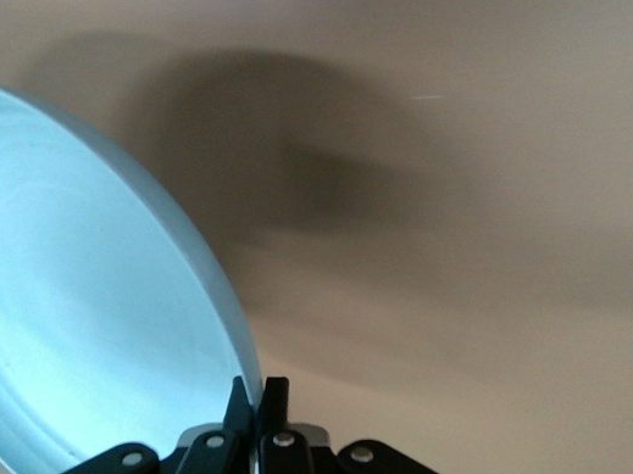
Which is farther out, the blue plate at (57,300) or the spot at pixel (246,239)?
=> the spot at pixel (246,239)
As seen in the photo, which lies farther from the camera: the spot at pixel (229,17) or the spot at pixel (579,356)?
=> the spot at pixel (579,356)
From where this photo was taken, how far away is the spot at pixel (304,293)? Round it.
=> 27 cm
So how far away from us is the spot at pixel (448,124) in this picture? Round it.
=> 18 cm
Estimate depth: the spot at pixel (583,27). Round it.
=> 15 cm
